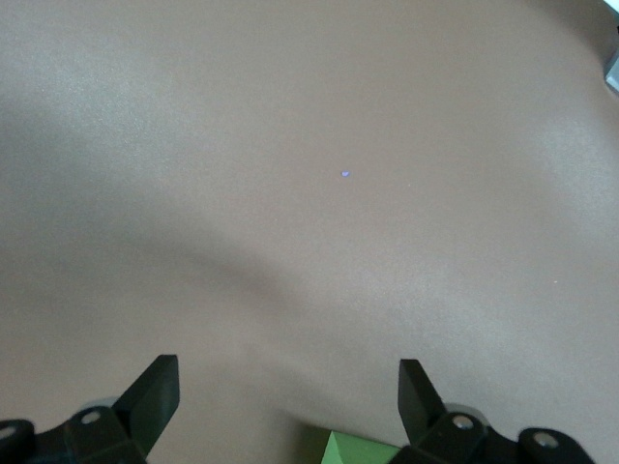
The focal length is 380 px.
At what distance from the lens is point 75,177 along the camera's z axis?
235 millimetres

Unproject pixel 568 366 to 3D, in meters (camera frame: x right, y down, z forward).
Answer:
(0.191, 0.098, 0.277)

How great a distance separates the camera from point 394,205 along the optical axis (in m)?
0.259

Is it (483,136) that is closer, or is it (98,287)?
(98,287)

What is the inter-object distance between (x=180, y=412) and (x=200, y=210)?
0.438 feet

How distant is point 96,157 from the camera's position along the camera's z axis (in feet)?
0.774

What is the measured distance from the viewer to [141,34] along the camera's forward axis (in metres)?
0.238

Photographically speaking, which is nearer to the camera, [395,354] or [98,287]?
[98,287]

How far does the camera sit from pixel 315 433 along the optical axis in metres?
0.255

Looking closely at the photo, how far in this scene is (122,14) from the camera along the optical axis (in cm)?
23.6

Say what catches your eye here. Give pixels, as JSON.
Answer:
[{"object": "green block", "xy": [363, 452]}]

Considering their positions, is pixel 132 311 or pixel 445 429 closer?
pixel 445 429

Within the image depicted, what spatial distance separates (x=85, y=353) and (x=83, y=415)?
0.158 meters

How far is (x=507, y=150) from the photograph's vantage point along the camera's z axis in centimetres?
26.8

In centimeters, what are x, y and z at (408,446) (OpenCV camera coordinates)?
(2.3, 5.0, 8.9)

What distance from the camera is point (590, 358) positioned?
0.916 ft

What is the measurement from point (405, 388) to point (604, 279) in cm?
23.4

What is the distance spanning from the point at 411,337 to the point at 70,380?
0.226 meters
